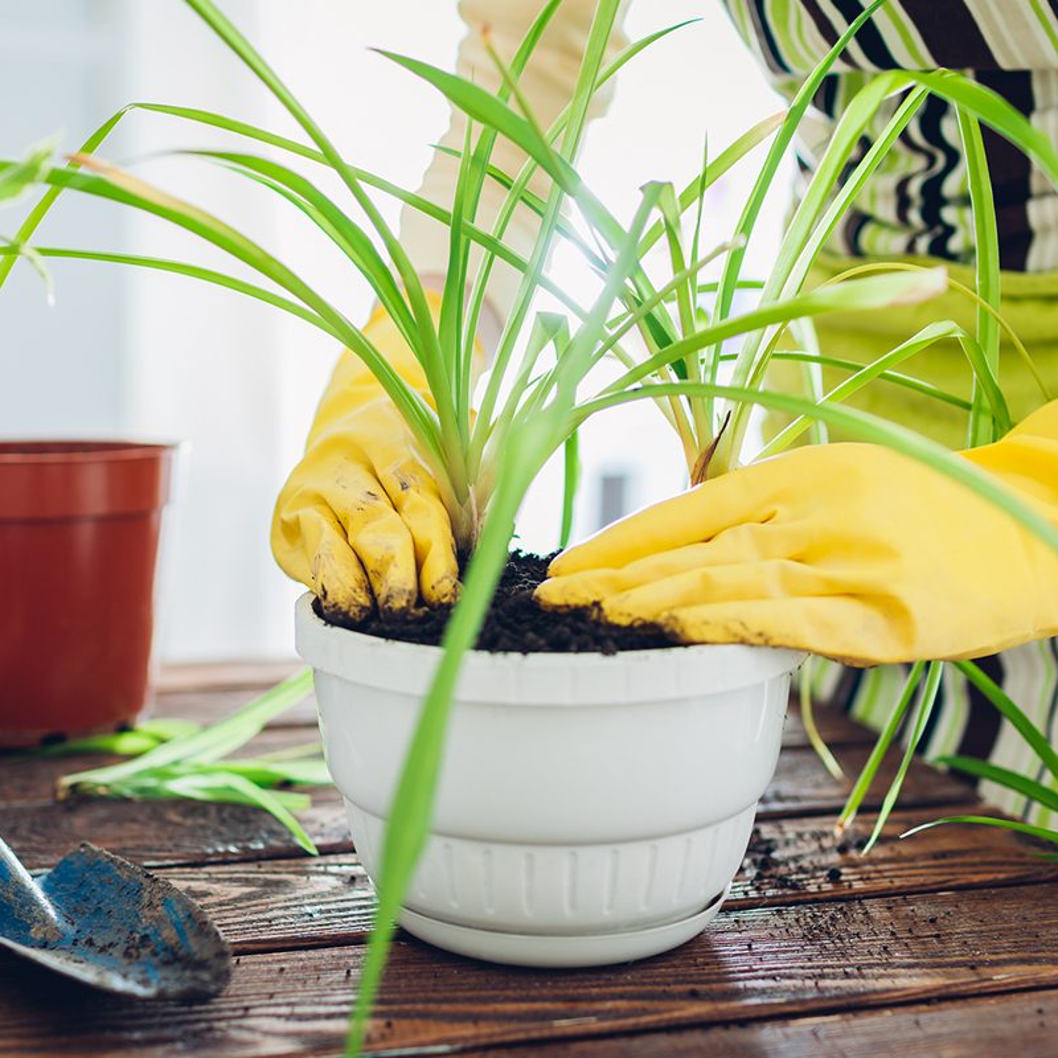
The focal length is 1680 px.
which one is more distant the white pot rim at pixel column 536, row 669 or the yellow rubber glove at pixel column 364, row 497

The yellow rubber glove

How far into the scene is the white ceramic pot at pixel column 561, row 786, counting from the camera in cm?

~63 cm

In the actual world, the spot at pixel column 466, row 462 is how far from the yellow rubber glove at pixel column 364, row 497 in cm?

~5 cm

Farther one, the spot at pixel column 466, row 462 or the spot at pixel column 663, row 763?

The spot at pixel column 466, row 462

Estimate the camera's range to the spot at pixel column 631, row 743. (in cm)

~63 cm

